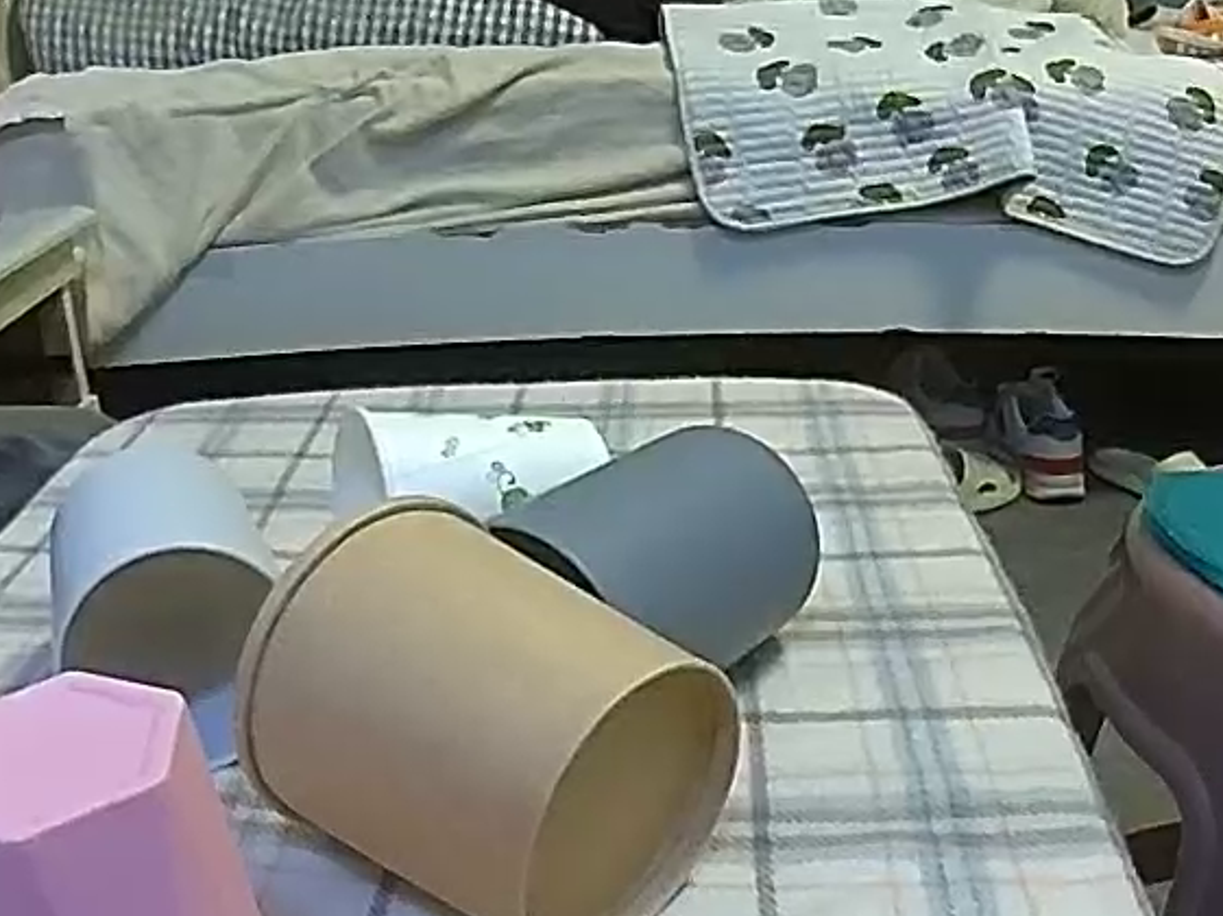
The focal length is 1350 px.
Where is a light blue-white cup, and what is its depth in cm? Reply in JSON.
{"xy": [153, 579], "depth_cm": 37.0}
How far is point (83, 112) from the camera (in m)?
1.48
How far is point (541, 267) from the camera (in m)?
1.50
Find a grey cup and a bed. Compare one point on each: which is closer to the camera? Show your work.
Grey cup: pixel (679, 541), depth: about 36.0 cm
Bed: pixel (657, 155), depth: about 147.0 cm
Comparison: 36.0 < 147.0
Closer to the camera: grey cup
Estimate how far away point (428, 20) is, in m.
1.54
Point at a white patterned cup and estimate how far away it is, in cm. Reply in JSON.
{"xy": [461, 452], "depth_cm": 42.4}
